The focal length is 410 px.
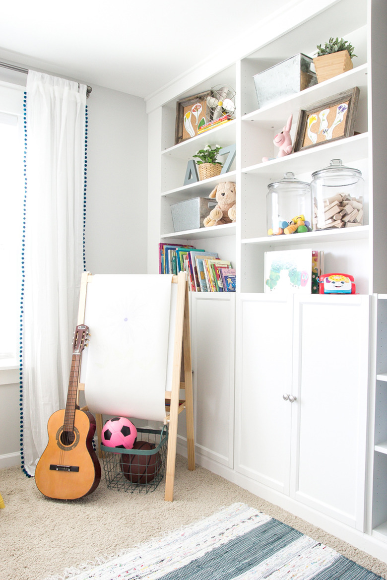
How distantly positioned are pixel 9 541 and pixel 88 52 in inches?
104

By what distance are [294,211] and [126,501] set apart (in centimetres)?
177

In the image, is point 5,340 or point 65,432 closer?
point 65,432

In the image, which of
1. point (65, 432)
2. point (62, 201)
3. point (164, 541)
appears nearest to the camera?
point (164, 541)

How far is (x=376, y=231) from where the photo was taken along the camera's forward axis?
5.71 feet

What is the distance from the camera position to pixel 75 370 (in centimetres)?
227

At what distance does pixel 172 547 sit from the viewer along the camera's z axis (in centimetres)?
176

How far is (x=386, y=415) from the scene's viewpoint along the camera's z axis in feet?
5.67

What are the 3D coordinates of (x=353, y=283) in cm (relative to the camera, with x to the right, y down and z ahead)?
(73, -3, 189)

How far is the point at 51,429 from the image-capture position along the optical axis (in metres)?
2.18

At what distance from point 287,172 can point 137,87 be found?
56.9 inches

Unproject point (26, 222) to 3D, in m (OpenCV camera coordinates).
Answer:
(-1.02, -0.41, 2.53)

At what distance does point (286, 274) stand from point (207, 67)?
1453mm

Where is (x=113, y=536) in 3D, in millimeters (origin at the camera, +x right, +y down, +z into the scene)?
(-356, 1095, 1836)

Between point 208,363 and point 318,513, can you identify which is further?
point 208,363

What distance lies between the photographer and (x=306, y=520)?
1945 millimetres

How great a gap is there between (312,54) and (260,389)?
1883mm

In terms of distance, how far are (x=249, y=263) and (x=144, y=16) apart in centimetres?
142

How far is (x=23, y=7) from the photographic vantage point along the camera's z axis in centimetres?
206

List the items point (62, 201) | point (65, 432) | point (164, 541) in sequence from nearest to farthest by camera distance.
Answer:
point (164, 541) < point (65, 432) < point (62, 201)

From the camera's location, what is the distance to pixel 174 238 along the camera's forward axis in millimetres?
3162

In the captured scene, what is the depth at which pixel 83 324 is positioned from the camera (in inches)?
92.6
